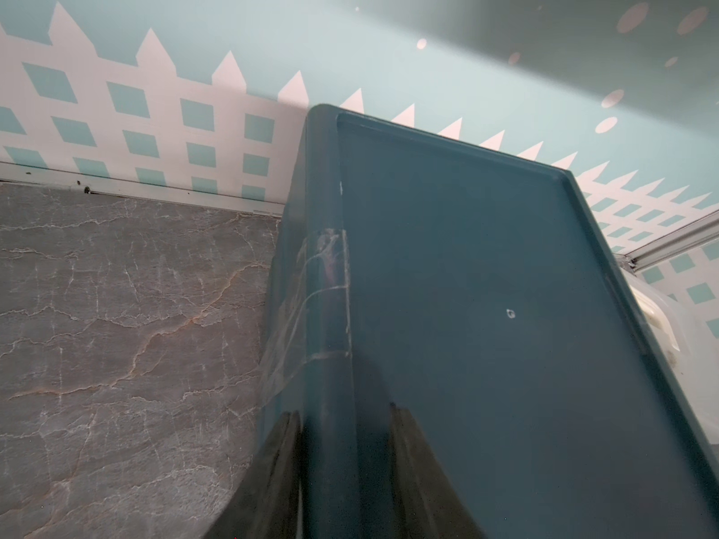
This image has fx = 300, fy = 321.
<question>Give the depth of the dark teal-blue plastic drawer cabinet seen at (490,303) relative to the camera. (in centimeters) Roughly is fine. Reply in plain English.</question>
<answer>As far as I can tell, the dark teal-blue plastic drawer cabinet seen at (490,303) is 15 centimeters from the camera.</answer>
<question>Give the depth of the spot at (69,216) relative to the camera. (in centimeters) Roughly is fine. Reply in plain English.</question>
<answer>As far as I can tell, the spot at (69,216) is 29 centimeters from the camera.</answer>
<question>Give the depth of the spot at (78,134) relative to the camera. (in centimeters) Roughly is fine. Reply in plain English.</question>
<answer>As far as I can tell, the spot at (78,134) is 29 centimeters from the camera.</answer>
<question>Give the depth of the spot at (659,60) relative to the camera. (in centimeters) Roughly is fine. Reply in plain English.</question>
<answer>As far as I can tell, the spot at (659,60) is 31 centimeters from the camera.</answer>
<question>Give the depth of the spot at (478,390) relative to the camera. (in centimeters) Roughly is fine. Reply in plain English.</question>
<answer>As far as I can tell, the spot at (478,390) is 12 centimeters from the camera.</answer>
<question>Give the depth of the spot at (575,362) relative to the camera. (in centimeters) Roughly is fine. Reply in plain English.</question>
<answer>As far as I can tell, the spot at (575,362) is 15 centimeters from the camera.</answer>
